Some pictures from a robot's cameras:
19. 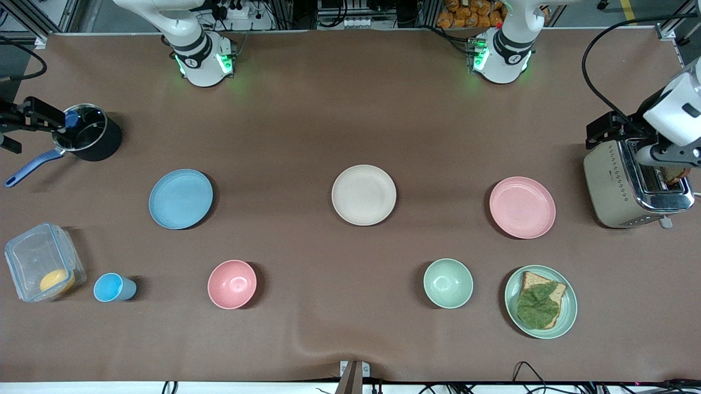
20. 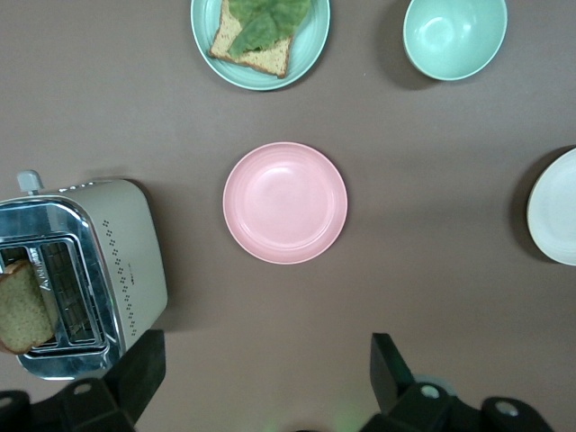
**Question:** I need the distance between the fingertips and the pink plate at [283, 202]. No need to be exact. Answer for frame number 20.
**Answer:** About 42 centimeters

